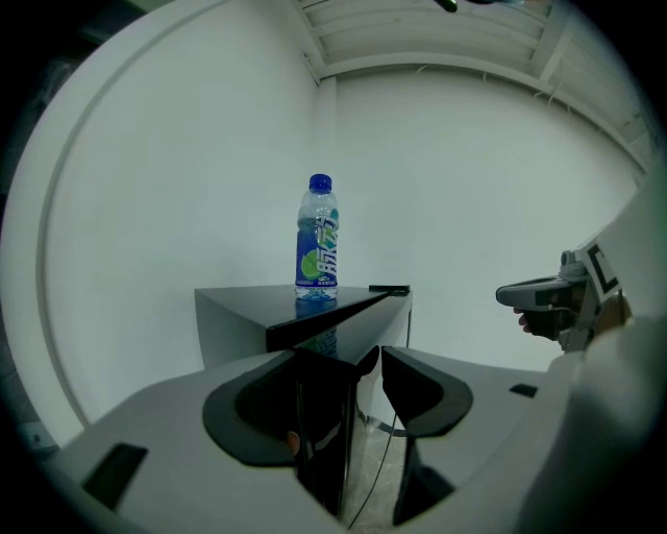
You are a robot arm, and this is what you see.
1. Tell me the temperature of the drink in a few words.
Can't tell from the photo
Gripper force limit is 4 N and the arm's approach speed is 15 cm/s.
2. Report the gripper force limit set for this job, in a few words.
4 N
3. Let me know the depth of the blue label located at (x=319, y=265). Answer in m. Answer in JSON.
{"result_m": 0.228}
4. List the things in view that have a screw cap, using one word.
Bottle
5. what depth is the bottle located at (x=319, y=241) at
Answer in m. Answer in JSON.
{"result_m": 0.228}
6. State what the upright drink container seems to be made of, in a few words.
Clear plastic
